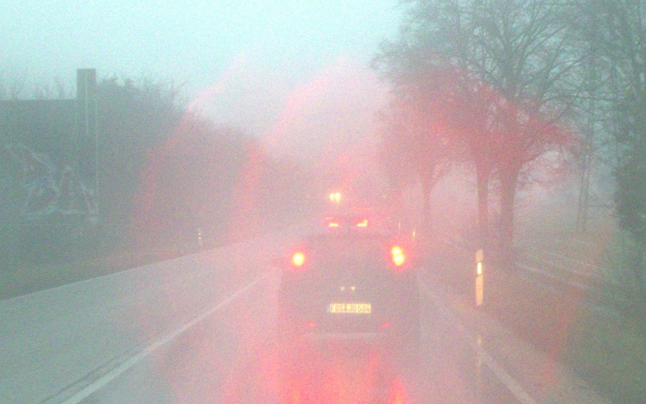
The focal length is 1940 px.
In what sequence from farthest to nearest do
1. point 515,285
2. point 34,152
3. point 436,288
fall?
point 34,152
point 515,285
point 436,288

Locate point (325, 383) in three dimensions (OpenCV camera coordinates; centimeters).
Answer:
(2, 199, 2138)

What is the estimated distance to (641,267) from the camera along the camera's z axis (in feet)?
117

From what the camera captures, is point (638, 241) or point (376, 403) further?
point (638, 241)

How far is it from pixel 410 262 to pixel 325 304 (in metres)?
1.05

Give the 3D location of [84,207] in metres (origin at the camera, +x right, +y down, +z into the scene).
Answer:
(-7.32, 0.17, 59.67)

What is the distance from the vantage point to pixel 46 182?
5958 centimetres

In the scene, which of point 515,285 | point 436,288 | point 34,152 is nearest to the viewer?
point 436,288

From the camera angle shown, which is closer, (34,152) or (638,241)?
(638,241)

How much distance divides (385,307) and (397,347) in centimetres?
46

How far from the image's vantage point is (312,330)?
843 inches

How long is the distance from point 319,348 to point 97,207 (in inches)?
1527

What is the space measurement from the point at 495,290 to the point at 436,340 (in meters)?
12.6

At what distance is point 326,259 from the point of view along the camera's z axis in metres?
21.4

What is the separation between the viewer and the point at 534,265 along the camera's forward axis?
111 feet

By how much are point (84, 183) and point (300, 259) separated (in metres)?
38.9

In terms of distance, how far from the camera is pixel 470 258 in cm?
3400

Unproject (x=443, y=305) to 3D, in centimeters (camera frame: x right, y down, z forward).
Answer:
(132, 113, 2128)

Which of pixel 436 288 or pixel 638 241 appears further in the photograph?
pixel 638 241

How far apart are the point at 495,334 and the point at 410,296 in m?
12.8

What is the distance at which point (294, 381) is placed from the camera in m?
21.5

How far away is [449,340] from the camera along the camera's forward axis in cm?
2139

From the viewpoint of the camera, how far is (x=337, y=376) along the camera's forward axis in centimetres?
2144
